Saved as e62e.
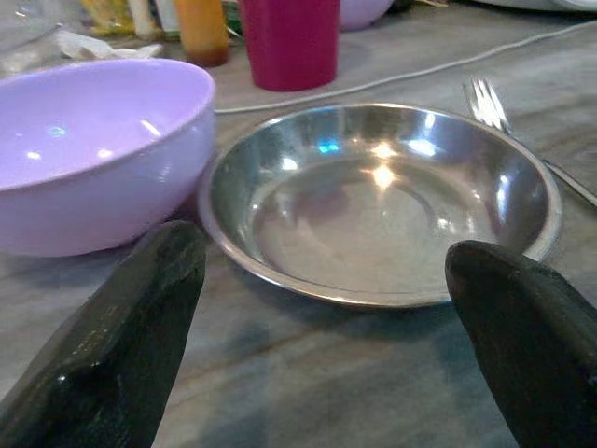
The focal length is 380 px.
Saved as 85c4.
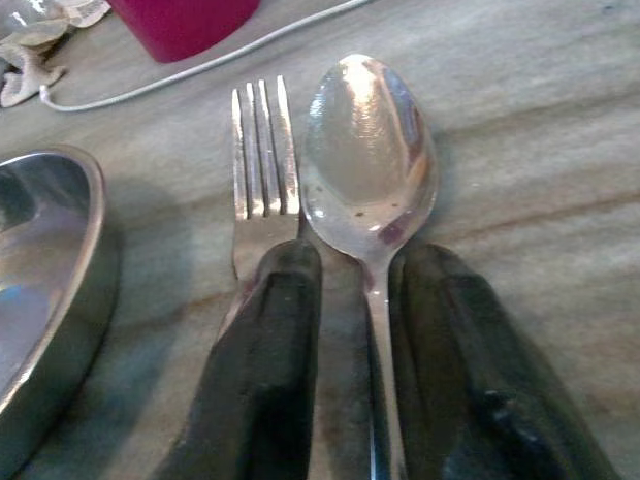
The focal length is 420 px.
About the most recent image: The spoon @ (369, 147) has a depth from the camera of 12.2 centimetres.
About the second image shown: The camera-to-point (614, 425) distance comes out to 6.9 centimetres.
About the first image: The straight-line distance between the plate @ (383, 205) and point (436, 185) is 3.2 centimetres.
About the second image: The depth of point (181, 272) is 13.0 centimetres.
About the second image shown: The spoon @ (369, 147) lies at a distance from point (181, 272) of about 6.9 centimetres.
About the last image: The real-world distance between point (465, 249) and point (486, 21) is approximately 9.4 centimetres.
